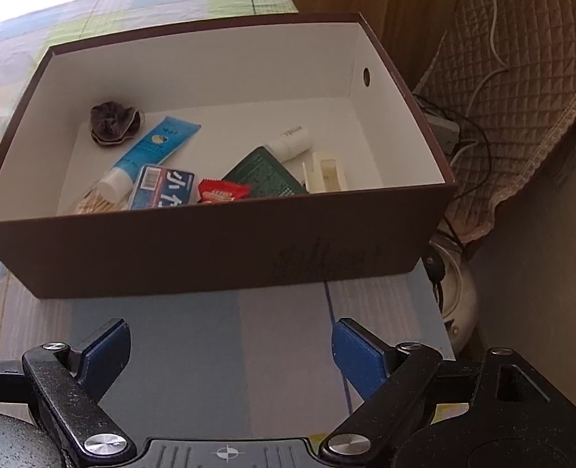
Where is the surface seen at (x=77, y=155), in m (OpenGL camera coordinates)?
(-0.239, 0.091, -0.428)

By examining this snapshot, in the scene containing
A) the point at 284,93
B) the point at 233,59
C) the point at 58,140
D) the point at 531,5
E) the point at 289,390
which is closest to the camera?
the point at 289,390

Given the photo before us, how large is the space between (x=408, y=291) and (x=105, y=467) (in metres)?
0.33

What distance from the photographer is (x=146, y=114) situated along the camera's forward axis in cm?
46.7

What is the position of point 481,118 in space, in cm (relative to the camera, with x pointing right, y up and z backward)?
(41.4, 23.7, -78.7)

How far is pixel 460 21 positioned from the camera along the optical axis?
78.2cm

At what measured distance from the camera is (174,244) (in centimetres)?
27.7

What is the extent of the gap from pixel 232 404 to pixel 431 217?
0.662 ft

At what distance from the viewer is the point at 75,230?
24.9 centimetres

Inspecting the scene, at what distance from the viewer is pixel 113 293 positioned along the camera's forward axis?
330mm

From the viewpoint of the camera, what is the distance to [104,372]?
10.3 cm

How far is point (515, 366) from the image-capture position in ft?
0.27

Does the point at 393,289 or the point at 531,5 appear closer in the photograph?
the point at 393,289

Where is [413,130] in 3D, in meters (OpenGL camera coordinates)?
(0.104, 0.083, -0.322)

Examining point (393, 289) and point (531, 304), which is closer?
point (393, 289)

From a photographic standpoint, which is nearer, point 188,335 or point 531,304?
point 188,335

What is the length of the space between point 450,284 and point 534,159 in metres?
0.31

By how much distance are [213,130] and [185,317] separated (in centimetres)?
22.1

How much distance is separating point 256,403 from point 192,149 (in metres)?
0.27

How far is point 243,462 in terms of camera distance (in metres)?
0.06

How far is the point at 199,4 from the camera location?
63.6cm

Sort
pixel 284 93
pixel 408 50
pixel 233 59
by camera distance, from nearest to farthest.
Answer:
pixel 233 59, pixel 284 93, pixel 408 50

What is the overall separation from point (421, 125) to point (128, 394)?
1.015 feet
